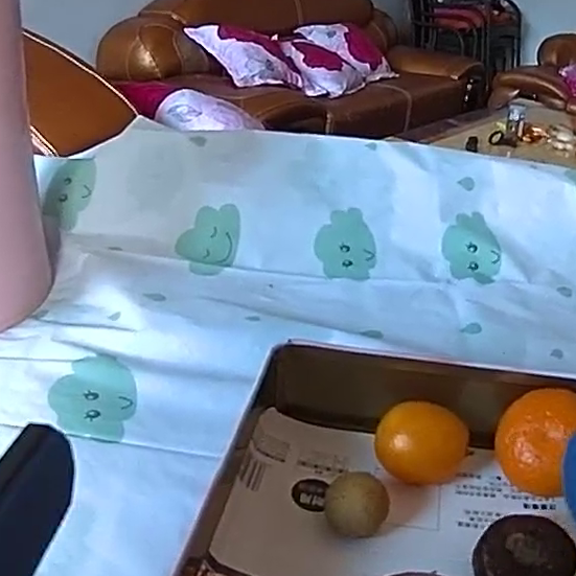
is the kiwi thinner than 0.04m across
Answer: yes
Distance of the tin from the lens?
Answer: 0.27m
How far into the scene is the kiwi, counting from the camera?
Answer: 0.23m
